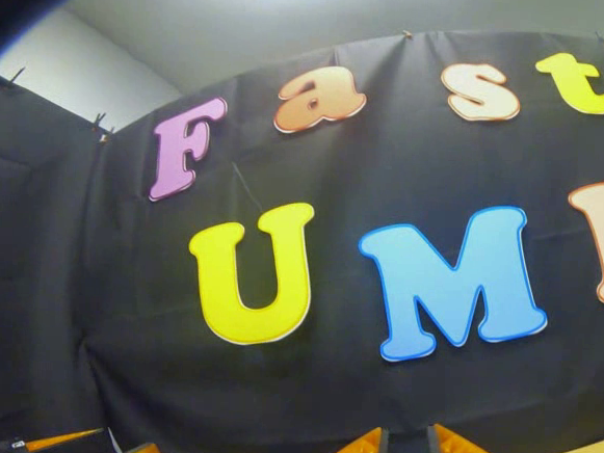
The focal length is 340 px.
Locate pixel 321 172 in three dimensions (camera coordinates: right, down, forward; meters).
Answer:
(0.041, -0.141, 0.770)

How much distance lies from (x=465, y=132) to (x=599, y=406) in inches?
31.18

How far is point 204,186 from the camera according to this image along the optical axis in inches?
33.81

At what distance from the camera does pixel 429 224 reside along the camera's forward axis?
64.7 centimetres

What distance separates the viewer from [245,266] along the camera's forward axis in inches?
29.57

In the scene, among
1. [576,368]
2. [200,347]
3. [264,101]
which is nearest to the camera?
[576,368]

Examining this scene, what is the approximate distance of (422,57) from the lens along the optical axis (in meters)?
0.835

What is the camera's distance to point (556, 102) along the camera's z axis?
0.663m

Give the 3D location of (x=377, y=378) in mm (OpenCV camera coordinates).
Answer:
(138, 337, 579)

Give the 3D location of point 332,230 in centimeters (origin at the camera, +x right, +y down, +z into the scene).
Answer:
(6.4, 0.9, 71.2)

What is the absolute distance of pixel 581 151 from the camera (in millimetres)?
596

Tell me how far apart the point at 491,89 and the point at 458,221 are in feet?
1.528

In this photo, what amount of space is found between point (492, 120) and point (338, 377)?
767 mm

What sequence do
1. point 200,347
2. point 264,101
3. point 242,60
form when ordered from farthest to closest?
point 242,60, point 264,101, point 200,347

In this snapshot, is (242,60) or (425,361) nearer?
(425,361)

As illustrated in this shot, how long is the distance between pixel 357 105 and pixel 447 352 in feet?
2.319

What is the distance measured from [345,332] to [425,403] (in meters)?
0.231

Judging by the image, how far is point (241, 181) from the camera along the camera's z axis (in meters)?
0.829

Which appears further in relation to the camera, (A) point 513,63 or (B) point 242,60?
(B) point 242,60

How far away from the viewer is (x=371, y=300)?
2.084 feet

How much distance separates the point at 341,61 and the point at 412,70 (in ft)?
0.711

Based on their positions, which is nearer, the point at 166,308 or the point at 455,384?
the point at 455,384

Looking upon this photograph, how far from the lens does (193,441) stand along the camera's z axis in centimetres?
63.6
